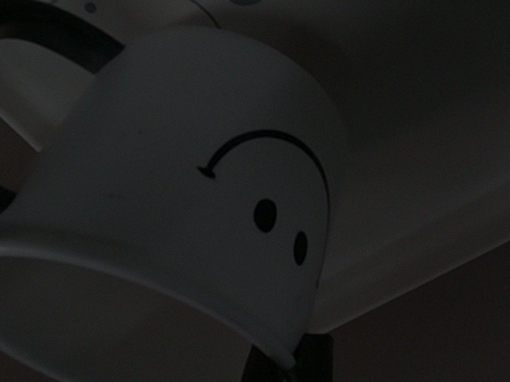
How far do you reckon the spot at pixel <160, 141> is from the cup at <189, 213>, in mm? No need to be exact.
19 millimetres
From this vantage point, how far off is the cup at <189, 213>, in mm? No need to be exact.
130 millimetres
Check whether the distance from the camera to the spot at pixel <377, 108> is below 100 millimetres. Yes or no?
no
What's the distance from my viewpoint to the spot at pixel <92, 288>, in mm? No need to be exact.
183 millimetres
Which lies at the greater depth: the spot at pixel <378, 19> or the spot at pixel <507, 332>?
the spot at pixel <507, 332>
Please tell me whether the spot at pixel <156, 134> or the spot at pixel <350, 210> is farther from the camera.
the spot at pixel <350, 210>
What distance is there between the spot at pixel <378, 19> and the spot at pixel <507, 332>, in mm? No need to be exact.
165 millimetres
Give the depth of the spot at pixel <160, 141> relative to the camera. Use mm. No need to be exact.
138 millimetres
